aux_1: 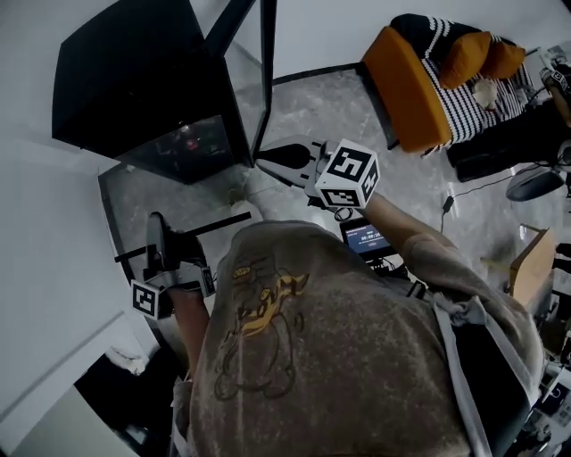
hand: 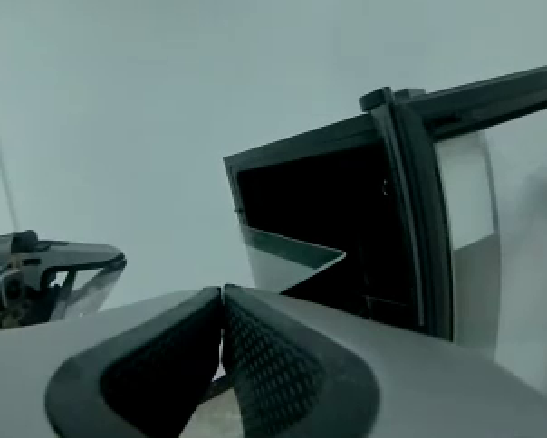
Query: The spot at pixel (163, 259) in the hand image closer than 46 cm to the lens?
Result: no
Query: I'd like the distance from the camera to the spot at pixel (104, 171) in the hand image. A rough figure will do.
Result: ~90 cm
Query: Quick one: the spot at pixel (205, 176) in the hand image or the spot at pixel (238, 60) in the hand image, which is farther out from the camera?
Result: the spot at pixel (205, 176) in the hand image
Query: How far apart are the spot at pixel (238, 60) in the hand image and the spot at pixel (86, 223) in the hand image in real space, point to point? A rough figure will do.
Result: ~85 cm
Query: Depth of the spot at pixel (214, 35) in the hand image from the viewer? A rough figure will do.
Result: ~96 cm
